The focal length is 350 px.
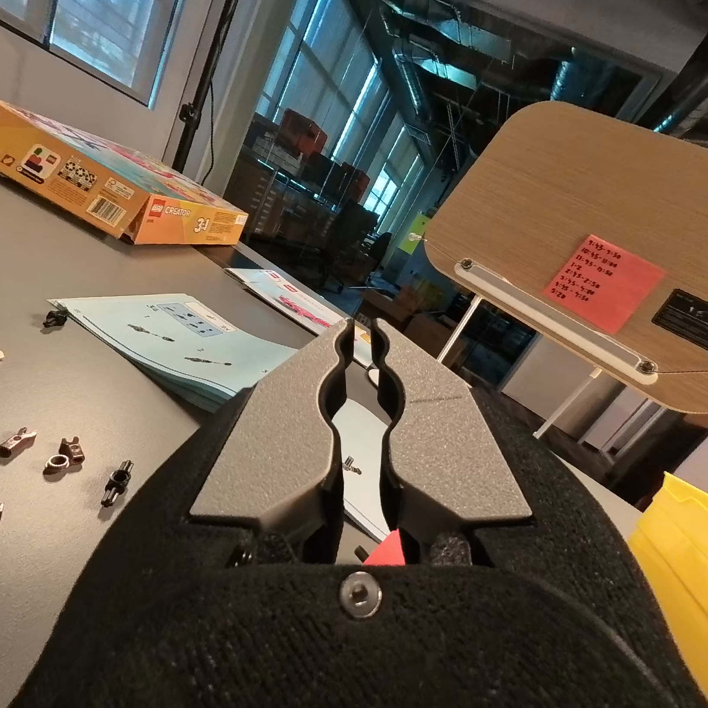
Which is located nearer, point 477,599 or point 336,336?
point 477,599

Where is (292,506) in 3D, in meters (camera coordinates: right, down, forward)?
(-0.012, 0.029, 0.067)

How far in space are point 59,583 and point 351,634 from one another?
0.13 m

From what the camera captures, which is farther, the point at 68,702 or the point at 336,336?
the point at 336,336

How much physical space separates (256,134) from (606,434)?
4624mm

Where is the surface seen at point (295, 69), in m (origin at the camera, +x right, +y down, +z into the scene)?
(-0.646, -3.179, 3.911)

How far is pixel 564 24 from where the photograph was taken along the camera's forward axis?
211.2cm

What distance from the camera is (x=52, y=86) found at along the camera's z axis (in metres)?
2.33

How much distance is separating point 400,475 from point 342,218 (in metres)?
3.99

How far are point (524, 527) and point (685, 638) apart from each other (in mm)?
296

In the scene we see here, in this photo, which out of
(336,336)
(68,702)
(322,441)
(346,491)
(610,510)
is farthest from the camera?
(610,510)

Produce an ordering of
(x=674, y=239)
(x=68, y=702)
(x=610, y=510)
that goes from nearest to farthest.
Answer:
(x=68, y=702), (x=674, y=239), (x=610, y=510)

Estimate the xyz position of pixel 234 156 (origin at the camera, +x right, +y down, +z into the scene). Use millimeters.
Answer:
(-1119, -1860, 3324)

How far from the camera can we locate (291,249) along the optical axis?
14.796 feet

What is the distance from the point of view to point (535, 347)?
143.72 inches

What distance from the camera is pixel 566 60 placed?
2835 millimetres

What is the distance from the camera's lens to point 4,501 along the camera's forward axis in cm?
13.4

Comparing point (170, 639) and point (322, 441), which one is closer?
point (170, 639)

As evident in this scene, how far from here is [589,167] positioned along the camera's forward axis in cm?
36.6

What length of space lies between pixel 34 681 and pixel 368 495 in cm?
19.8

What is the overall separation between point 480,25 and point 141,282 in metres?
3.90

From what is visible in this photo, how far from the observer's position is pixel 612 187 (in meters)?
0.35

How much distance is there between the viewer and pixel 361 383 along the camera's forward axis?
39.1 centimetres
